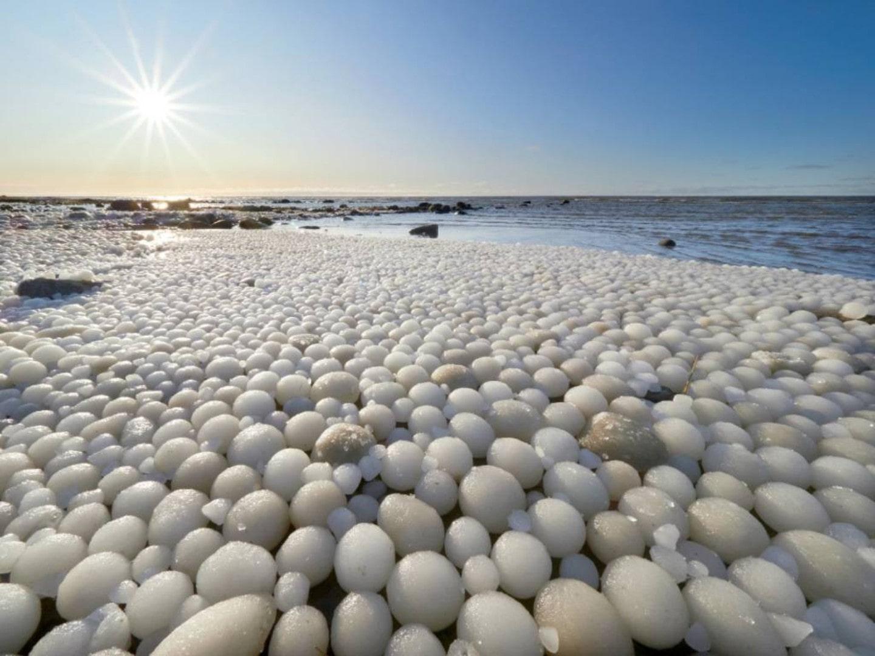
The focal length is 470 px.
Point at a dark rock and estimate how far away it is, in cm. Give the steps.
Location: (53, 287)
Opposite edges: (16, 288), (101, 285)
Apparent size = √((101 − 16)² + (288 − 285)²) = 85 px
True size ≈ 30.3 cm
Distance = focal length × true size / apparent size = 470 × 30.3 / 85 = 167.5 cm
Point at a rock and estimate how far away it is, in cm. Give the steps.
Location: (624, 441)
Opposite edges: (590, 429), (668, 457)
Apparent size = √((668 − 590)² + (457 − 429)²) = 83 px
True size ≈ 13.3 cm
Distance = focal length × true size / apparent size = 470 × 13.3 / 83 = 75.3 cm
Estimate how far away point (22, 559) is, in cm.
58.0
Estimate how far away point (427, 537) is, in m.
0.60
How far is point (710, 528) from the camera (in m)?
0.61
